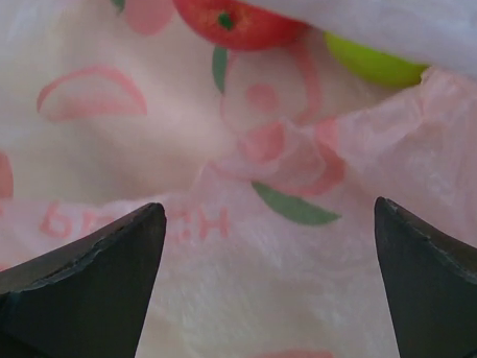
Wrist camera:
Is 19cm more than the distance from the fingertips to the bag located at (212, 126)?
yes

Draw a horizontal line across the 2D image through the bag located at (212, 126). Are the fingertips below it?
yes

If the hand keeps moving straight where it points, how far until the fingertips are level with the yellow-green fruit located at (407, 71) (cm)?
around 7.9cm

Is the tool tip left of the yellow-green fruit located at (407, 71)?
yes

